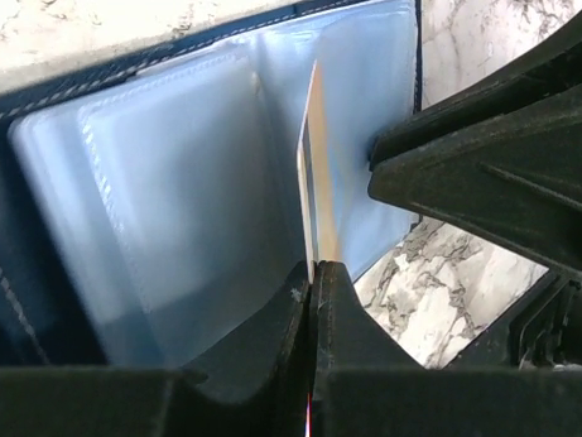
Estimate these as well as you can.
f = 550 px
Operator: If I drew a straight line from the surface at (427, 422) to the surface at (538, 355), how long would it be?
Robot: 402mm
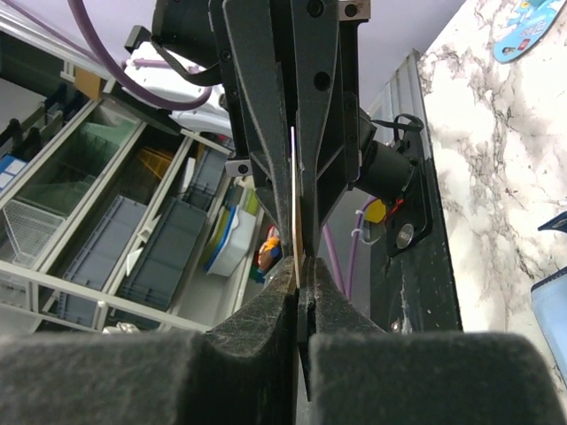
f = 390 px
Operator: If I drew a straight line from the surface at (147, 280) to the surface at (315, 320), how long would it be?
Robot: 2088mm
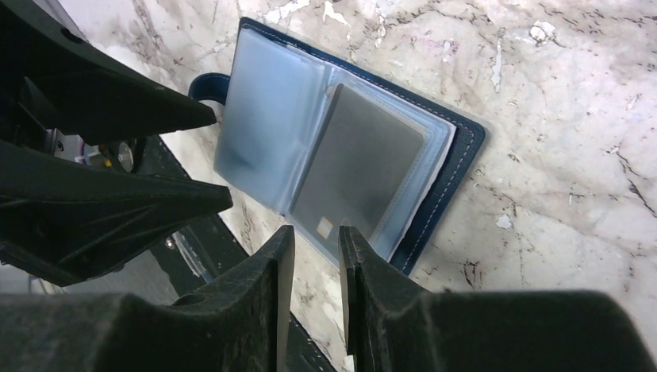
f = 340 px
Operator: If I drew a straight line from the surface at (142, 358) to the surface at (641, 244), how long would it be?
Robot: 151mm
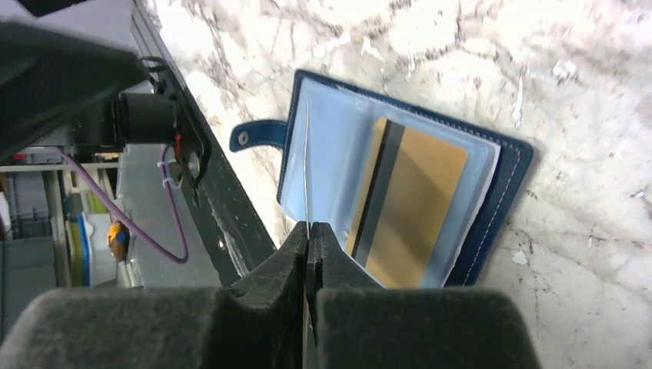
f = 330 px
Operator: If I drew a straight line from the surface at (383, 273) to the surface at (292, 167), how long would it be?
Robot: 99mm
